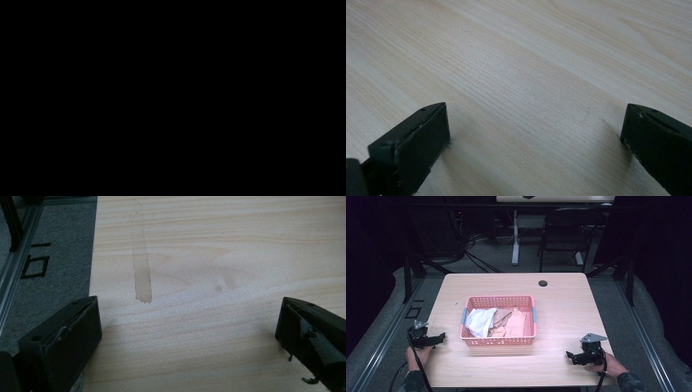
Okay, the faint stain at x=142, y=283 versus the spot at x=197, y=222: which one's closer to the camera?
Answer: the faint stain at x=142, y=283
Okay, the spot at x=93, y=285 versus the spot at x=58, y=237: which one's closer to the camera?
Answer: the spot at x=93, y=285
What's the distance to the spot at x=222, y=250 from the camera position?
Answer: 12.2 centimeters
